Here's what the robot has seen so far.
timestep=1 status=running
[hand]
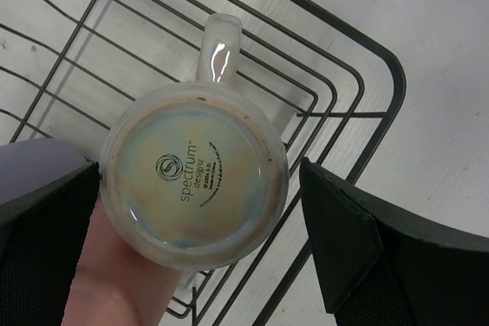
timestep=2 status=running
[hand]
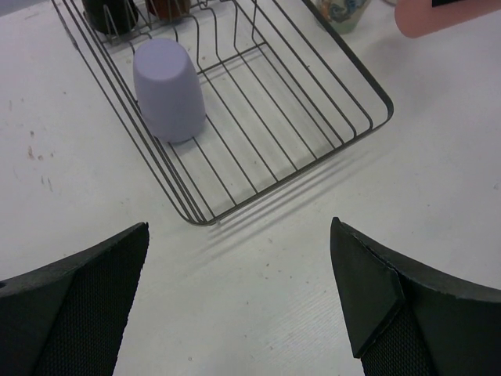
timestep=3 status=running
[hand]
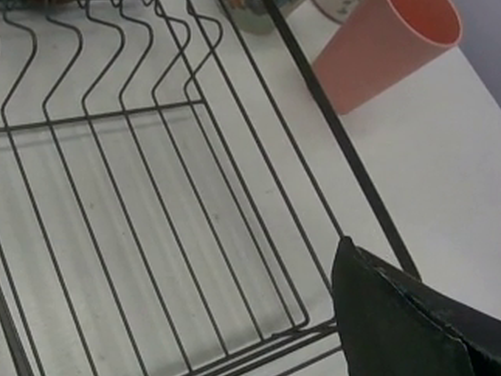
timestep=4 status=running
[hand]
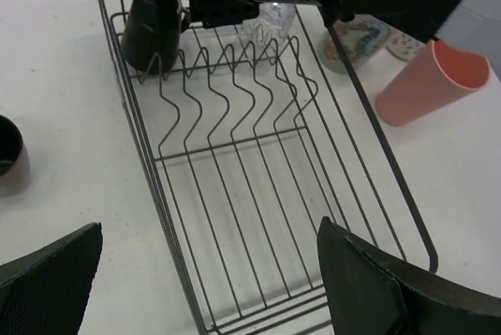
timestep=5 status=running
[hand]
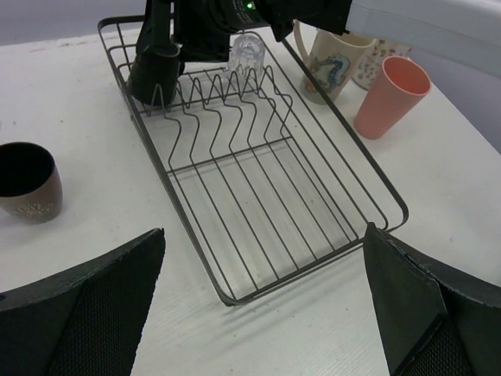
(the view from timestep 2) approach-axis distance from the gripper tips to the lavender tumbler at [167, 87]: 7.5 inches
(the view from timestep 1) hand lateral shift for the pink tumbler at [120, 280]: left by 1.3 inches
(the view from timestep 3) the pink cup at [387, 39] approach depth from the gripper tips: 13.7 inches
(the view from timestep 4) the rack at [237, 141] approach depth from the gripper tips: 10.6 inches
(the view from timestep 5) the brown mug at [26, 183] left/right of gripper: left
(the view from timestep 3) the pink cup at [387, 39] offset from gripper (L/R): right by 7.1 inches
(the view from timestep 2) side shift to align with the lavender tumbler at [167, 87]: left by 3.0 inches
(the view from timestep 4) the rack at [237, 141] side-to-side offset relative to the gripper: right by 0.8 inches
